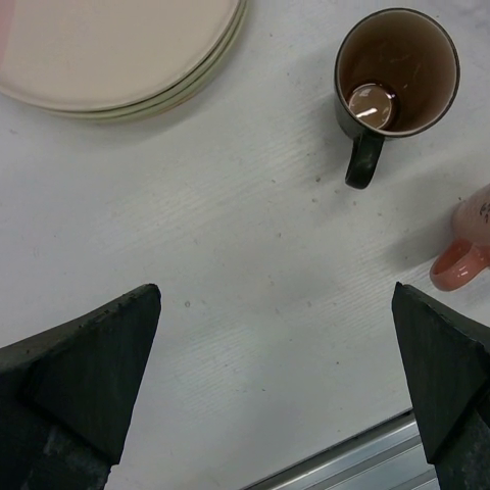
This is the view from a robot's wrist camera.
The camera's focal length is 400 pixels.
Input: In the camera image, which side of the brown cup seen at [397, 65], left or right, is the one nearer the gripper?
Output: left
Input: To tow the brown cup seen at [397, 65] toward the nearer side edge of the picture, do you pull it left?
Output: no
